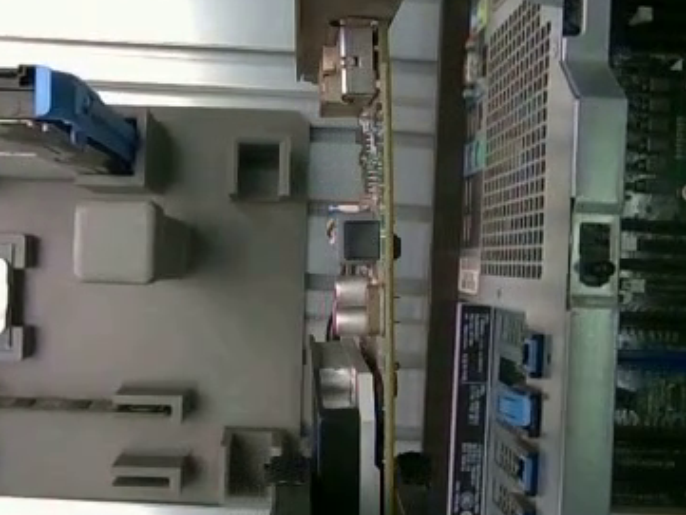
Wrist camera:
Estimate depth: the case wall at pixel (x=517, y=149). Close to 11.8 inches.
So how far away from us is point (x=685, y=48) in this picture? Close to 15.5 inches.
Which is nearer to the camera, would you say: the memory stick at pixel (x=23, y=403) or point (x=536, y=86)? Point (x=536, y=86).
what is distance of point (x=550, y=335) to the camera Point (x=550, y=335) sits about 10.0 inches away.
